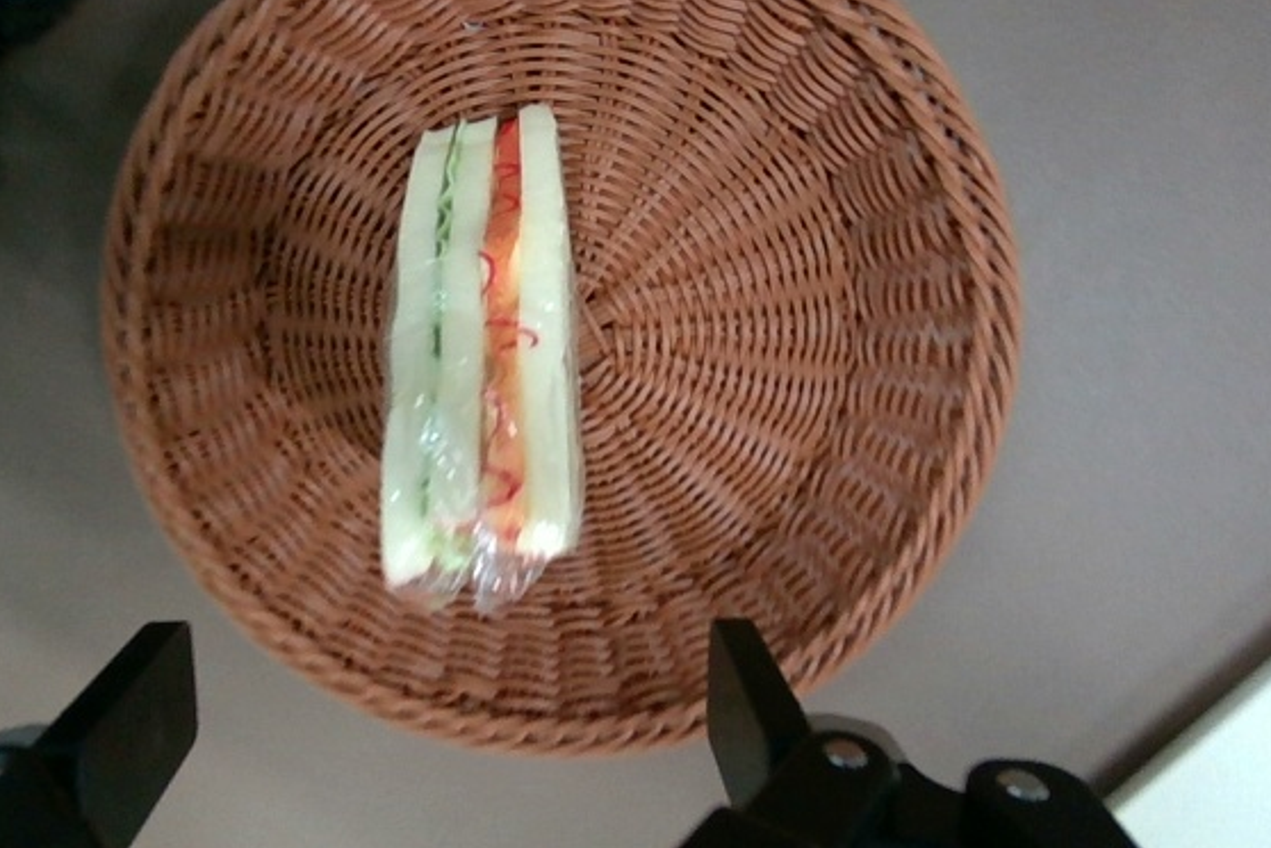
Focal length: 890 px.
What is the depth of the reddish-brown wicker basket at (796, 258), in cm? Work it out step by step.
True span ≈ 28.7 cm
Edges: (105, 306), (1017, 306)
Span in the image = 1017 - 105 = 912 px
Distance = focal length * true span / span in the image = 890 * 28.7 / 912 = 28.0 cm
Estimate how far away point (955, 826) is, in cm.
10.0
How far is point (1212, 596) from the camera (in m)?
0.351
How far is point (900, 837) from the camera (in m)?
0.098
